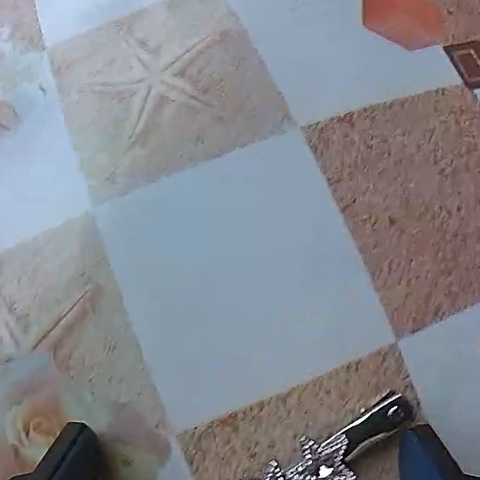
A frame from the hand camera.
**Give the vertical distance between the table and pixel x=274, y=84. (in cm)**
Its height is 0.0 cm.

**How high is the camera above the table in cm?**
The camera is at 12.2 cm.

